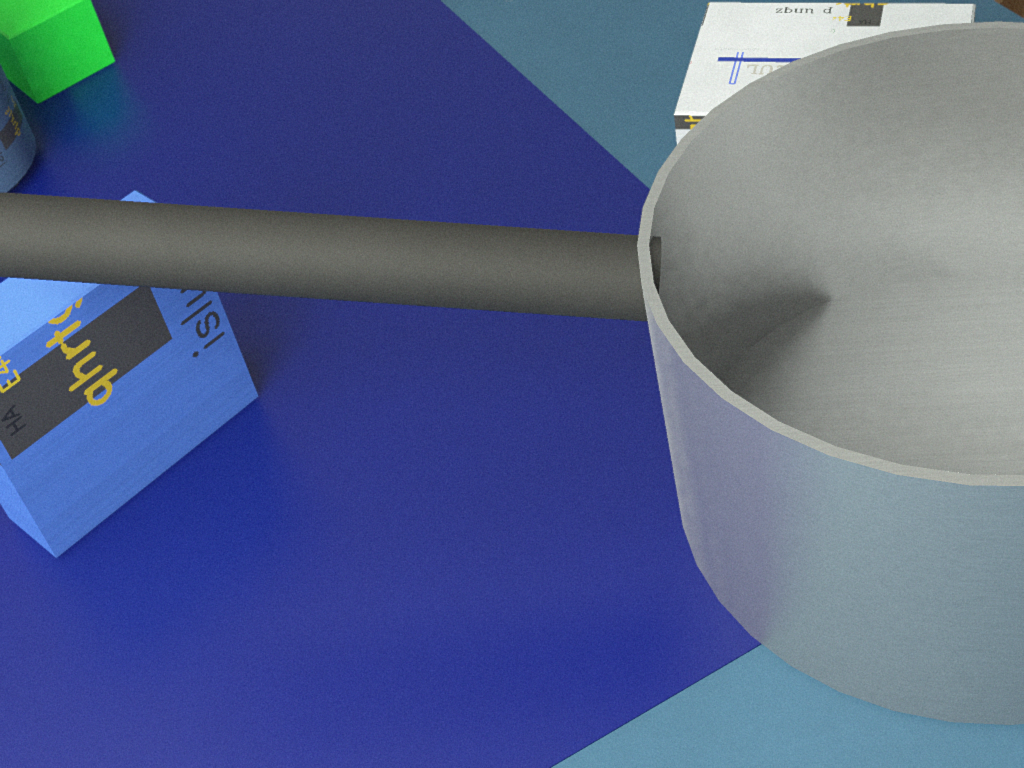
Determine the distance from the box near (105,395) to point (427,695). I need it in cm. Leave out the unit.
13.5
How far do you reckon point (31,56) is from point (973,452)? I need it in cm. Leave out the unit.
42.0
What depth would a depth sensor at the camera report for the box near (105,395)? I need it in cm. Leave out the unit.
46.5
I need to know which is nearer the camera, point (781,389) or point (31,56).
point (781,389)
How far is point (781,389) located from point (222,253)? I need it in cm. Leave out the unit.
17.9
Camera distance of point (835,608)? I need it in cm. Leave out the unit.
37.6
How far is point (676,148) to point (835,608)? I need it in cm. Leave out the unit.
12.9
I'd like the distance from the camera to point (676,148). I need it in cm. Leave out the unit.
41.7
